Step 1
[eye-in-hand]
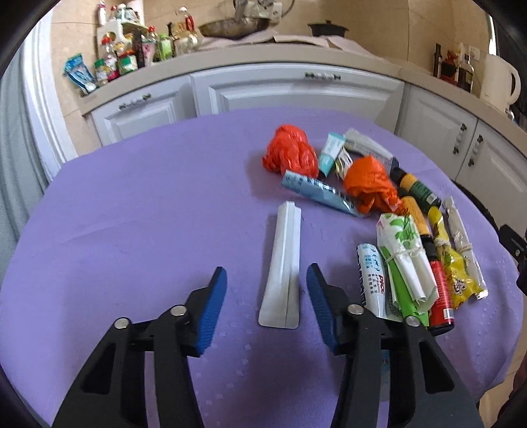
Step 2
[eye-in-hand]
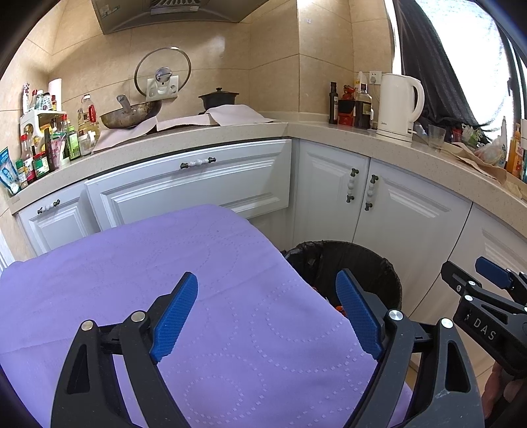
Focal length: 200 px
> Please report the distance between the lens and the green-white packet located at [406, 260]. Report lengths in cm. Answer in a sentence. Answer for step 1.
The picture puts the green-white packet located at [406, 260] at a depth of 10.1 cm.
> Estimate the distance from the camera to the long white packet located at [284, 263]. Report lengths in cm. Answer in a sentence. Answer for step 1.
From where the picture was taken, the long white packet located at [284, 263] is about 13.0 cm away.
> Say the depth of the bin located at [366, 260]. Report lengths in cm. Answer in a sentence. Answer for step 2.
The depth at the bin located at [366, 260] is 44.0 cm.
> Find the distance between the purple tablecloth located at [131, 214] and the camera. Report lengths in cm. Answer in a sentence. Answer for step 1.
The distance from the camera to the purple tablecloth located at [131, 214] is 18.4 cm.
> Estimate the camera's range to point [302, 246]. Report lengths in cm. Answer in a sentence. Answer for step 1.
In camera coordinates, point [302, 246] has a depth of 14.8 cm.
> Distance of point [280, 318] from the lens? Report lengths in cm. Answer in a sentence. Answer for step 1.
The camera sees point [280, 318] at a depth of 10.8 cm.
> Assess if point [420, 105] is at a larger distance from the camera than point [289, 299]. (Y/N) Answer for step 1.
Y.
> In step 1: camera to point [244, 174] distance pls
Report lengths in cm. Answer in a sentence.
Seen from the camera, point [244, 174] lies at a depth of 21.9 cm.
